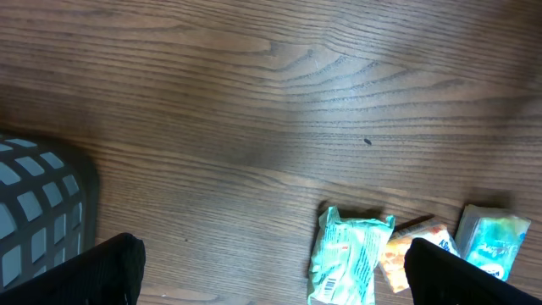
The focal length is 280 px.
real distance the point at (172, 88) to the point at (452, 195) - 12.0 inches
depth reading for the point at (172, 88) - 10.4 inches
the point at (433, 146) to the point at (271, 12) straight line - 8.0 inches
